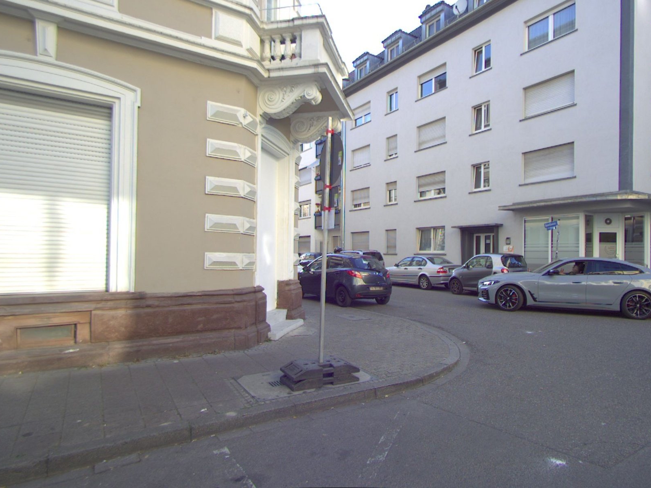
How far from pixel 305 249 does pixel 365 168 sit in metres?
9.98

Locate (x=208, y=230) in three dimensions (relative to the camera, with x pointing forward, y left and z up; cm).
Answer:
(603, 172, 19)

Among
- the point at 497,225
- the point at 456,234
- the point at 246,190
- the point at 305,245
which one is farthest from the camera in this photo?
the point at 305,245

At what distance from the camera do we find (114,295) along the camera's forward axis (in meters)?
5.32

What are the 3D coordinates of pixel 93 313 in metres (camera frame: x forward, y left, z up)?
(5.18, 2.92, -0.84)

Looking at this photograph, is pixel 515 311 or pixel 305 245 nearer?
pixel 515 311

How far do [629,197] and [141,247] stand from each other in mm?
15513

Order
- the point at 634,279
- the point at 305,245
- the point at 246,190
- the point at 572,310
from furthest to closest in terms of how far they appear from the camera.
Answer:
the point at 305,245 > the point at 572,310 > the point at 634,279 > the point at 246,190

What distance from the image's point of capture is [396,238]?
77.7 ft

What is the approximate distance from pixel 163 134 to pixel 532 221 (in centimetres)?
1542

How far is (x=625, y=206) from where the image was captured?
14.3 metres

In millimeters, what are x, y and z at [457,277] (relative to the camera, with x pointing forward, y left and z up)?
(15017, -5013, -1219)

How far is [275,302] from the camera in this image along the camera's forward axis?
8.26 m

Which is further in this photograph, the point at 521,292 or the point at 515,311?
the point at 521,292

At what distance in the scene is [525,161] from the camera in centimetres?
1686

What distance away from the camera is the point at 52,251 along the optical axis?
5.30 meters

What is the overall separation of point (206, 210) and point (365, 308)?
566 cm

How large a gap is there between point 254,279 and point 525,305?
26.5ft

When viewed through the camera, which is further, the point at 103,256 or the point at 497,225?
the point at 497,225

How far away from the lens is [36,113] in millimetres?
5225

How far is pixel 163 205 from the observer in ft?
18.8

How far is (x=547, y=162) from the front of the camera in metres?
16.1

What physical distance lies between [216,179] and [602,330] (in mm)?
7646
